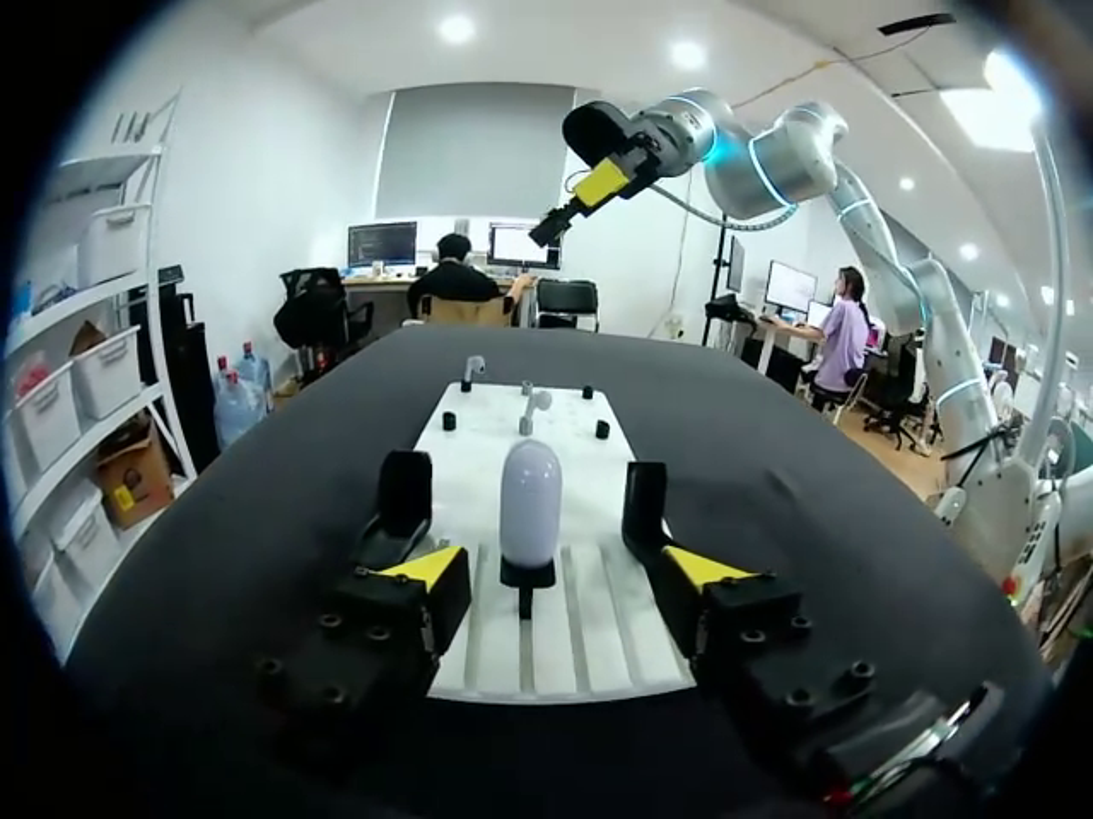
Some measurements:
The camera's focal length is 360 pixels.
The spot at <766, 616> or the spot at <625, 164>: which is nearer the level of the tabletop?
the spot at <766, 616>
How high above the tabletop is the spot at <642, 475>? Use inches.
roughly 1.8 in
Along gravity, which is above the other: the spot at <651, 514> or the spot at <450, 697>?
the spot at <651, 514>
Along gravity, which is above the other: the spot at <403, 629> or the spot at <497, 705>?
the spot at <403, 629>
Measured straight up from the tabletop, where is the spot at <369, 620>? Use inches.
roughly 2.6 in
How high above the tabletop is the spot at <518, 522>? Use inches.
roughly 1.9 in
